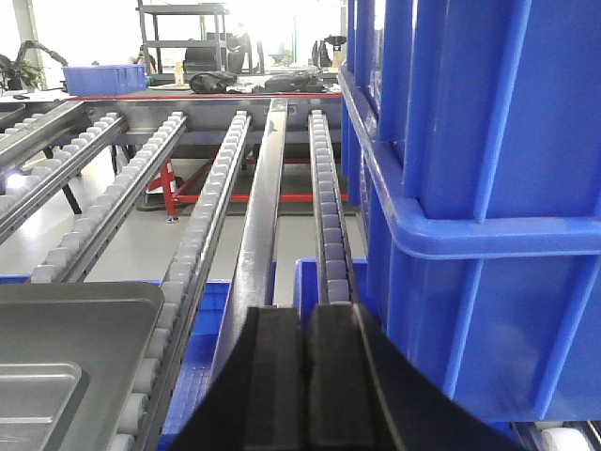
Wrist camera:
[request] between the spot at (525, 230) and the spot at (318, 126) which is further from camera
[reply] spot at (318, 126)
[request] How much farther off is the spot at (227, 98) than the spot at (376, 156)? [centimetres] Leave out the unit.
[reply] 63.3
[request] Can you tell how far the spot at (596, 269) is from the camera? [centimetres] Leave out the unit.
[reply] 25.2
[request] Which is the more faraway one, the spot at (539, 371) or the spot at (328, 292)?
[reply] spot at (328, 292)
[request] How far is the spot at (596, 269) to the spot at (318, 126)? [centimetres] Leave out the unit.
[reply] 70.2
